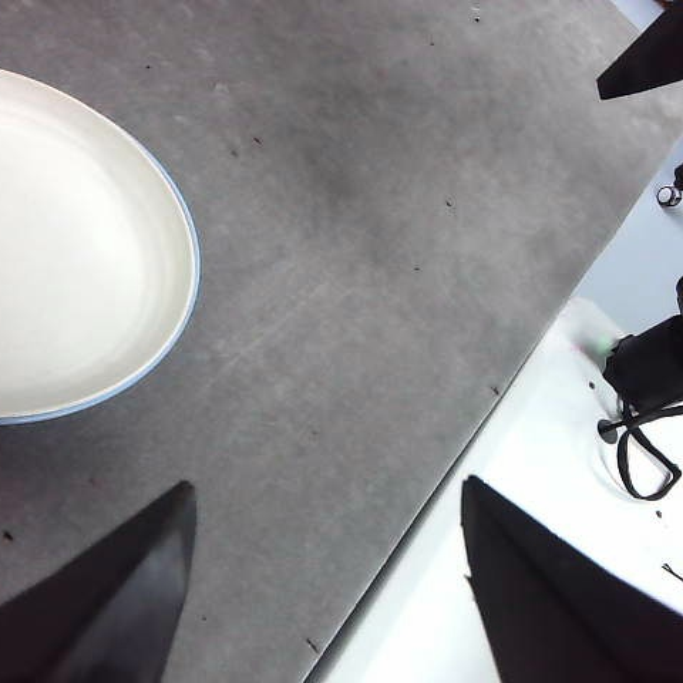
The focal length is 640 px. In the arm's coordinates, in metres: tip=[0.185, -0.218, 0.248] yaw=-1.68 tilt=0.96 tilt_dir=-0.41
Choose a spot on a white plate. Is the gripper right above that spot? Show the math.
White plate: at (33, 259)
Where the gripper would land: (145, 637)
Error right in the image ≈ -0.084 m
Error up in the image ≈ 0.159 m
Image right, in the arm's axes = (cos(yaw), sin(yaw)) = (cos(-1.68), sin(-1.68)) = (-0.109, -0.994)
Image up, in the arm's axes = (-sin(yaw), cos(yaw)) = (0.994, -0.109)
Move = error right × image right + error up × image up = -0.084 × (-0.109, -0.994) + 0.159 × (0.994, -0.109) = (0.167, 0.066) m
New position = tip + move = (0.185, -0.218) + (0.167, 0.066) = (0.352, -0.152) m
Distance to move = √(0.167² + 0.066²) = 0.180 m
Lined up (within 0.02 m)? 0.180 ≥ 0.02, so no
